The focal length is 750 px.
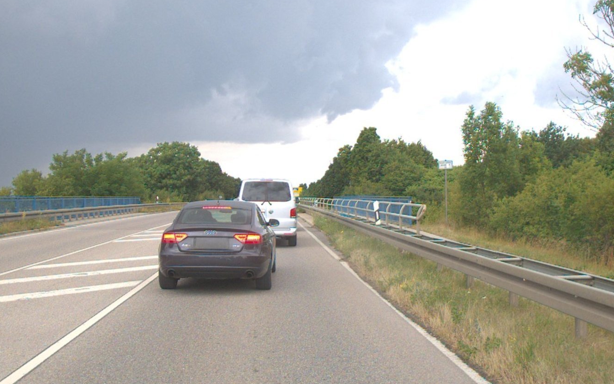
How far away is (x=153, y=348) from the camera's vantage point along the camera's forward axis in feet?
23.9

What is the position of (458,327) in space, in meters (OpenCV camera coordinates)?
(1.60, 1.36, 7.91)

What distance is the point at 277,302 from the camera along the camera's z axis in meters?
10.5

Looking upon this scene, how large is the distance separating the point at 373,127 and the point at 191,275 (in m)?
60.8

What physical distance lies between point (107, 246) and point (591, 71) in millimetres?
13525

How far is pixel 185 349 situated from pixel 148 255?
11622mm

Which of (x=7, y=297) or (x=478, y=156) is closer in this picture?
(x=7, y=297)

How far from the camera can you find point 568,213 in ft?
64.4

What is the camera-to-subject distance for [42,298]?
10.8 metres

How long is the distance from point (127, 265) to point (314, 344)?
9.10 meters

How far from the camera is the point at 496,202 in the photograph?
2530 centimetres

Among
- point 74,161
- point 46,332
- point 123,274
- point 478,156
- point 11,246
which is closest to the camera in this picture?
point 46,332

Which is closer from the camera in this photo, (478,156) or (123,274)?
(123,274)

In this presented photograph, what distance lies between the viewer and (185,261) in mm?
11145

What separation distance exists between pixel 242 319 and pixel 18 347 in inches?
107

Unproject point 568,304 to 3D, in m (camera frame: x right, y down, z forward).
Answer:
(2.31, 0.95, 6.69)

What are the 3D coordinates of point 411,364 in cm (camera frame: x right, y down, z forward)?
(93, 146, 667)

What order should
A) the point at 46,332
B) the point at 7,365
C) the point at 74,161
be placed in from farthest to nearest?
the point at 74,161, the point at 46,332, the point at 7,365

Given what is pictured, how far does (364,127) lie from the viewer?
70.8m

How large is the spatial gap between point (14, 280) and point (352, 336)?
7504 millimetres

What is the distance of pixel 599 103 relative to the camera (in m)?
15.7

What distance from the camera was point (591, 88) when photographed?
16.6 metres

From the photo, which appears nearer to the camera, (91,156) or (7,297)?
(7,297)
